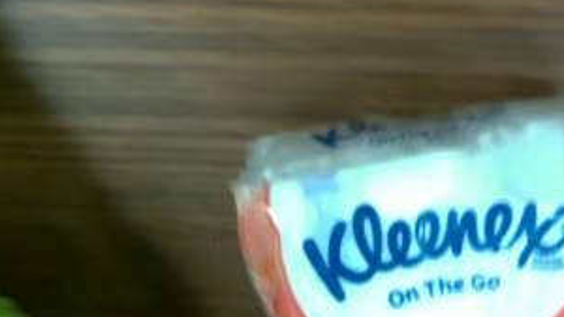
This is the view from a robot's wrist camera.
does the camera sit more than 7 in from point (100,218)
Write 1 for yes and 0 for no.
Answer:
0
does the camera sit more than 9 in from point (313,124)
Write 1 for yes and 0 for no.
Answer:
0
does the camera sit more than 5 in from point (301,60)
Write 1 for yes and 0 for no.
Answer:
0
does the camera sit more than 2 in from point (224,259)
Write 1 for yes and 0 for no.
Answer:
1
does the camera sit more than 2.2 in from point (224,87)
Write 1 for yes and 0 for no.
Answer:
1
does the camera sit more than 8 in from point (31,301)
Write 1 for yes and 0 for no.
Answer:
0
